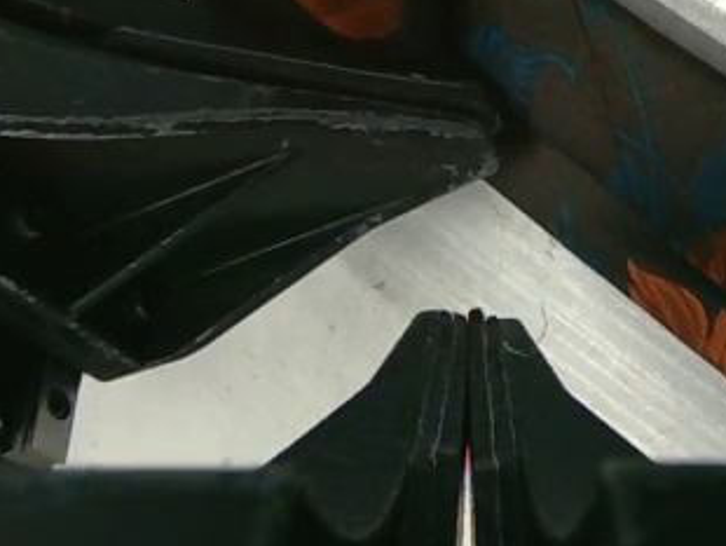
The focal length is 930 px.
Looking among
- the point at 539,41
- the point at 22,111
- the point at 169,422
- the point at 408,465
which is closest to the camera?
the point at 408,465

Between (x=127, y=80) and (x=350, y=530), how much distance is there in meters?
0.114

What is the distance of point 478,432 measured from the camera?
9.2cm

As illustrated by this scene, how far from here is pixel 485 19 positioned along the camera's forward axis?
0.544ft

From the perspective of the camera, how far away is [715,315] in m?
0.156

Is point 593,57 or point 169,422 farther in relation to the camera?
point 169,422

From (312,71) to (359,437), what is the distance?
81 millimetres

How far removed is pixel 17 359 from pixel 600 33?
0.388ft

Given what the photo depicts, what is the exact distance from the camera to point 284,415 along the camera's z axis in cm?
29.6

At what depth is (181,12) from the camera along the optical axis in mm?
155

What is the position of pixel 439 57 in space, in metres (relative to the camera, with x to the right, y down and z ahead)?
(0.014, -0.041, 0.171)

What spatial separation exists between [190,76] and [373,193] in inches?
1.56

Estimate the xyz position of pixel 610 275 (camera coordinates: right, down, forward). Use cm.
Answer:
(4.6, 0.0, 17.0)

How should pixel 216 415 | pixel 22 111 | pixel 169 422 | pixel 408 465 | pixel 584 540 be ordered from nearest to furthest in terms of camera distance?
pixel 584 540 → pixel 408 465 → pixel 22 111 → pixel 216 415 → pixel 169 422

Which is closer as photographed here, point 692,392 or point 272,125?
point 272,125

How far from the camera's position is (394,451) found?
8.7cm

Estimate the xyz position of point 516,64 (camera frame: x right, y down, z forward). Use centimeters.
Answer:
(2.8, -3.8, 16.5)

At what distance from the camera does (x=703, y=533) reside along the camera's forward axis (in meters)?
0.031

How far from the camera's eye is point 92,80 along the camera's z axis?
0.462ft

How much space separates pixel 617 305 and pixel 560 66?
0.165ft

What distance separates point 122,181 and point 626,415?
0.109 meters

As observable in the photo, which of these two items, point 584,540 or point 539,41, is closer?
point 584,540

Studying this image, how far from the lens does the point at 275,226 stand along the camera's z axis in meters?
0.172
